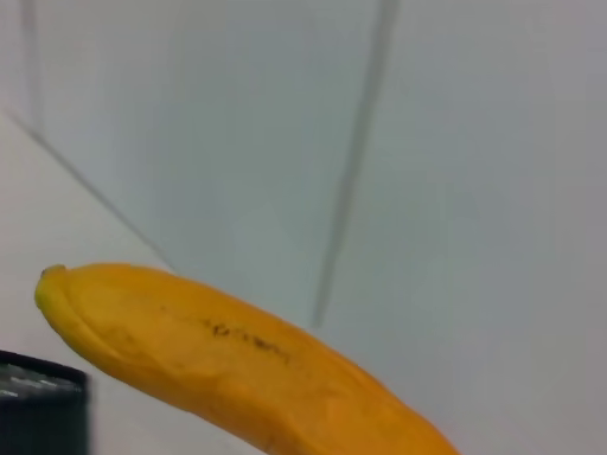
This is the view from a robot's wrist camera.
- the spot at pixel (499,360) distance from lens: 354 millimeters
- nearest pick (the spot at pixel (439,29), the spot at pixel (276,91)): the spot at pixel (439,29)
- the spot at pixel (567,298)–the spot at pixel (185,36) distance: 268 millimeters
